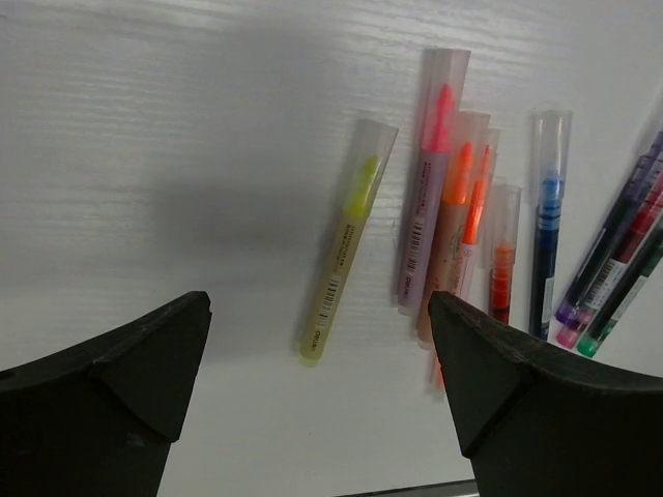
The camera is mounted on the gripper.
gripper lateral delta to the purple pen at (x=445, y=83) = right 5.1 centimeters
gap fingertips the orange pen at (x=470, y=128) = 9.8 centimeters
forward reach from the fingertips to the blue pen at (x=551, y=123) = 7.7 centimeters
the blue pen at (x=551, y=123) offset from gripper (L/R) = right 10.4 centimeters
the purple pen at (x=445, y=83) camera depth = 16.2 centimeters
